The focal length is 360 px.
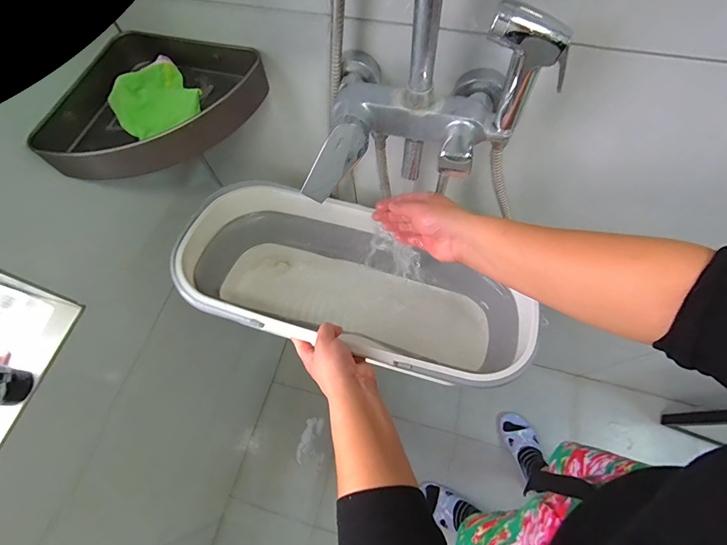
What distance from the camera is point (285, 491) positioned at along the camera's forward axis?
52.65 inches

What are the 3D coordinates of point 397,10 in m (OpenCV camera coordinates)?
(0.035, -0.274, 0.376)

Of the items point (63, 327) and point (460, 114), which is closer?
point (460, 114)

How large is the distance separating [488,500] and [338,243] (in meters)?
1.124

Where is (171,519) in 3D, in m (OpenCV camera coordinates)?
(-0.651, 0.839, 1.223)

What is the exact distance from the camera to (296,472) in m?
1.370

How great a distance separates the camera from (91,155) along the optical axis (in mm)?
412

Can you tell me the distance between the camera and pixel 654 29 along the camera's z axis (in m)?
0.342

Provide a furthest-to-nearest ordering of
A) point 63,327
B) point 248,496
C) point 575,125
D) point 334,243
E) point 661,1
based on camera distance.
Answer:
point 248,496, point 334,243, point 63,327, point 575,125, point 661,1

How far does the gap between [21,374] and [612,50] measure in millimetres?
797

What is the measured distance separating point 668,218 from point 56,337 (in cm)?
90.9

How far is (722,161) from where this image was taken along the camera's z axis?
0.440 m

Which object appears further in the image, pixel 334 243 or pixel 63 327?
pixel 334 243

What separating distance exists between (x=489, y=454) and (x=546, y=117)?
1.259 meters

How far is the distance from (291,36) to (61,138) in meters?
0.304

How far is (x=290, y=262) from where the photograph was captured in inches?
29.37

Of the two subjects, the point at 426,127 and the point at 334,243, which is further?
the point at 334,243

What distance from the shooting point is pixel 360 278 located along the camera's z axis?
70.5cm

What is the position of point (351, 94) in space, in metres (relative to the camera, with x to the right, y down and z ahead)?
(-0.014, -0.205, 0.412)

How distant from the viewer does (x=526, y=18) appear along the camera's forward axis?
0.968ft

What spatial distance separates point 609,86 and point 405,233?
0.287 metres

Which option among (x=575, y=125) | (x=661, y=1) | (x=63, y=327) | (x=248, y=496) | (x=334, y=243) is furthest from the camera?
(x=248, y=496)

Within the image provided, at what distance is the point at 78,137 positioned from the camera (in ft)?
1.471
